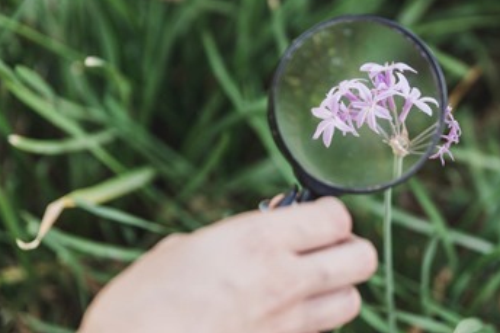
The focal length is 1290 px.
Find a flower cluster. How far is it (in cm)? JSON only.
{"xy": [381, 111], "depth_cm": 59.0}
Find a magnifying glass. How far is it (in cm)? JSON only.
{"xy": [355, 106], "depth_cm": 59.4}
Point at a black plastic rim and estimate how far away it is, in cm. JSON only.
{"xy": [273, 121], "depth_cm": 61.2}
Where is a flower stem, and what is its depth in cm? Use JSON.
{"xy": [390, 259], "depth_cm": 67.3}
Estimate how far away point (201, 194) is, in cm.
85.7
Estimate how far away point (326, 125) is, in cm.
60.4
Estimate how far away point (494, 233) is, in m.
0.843
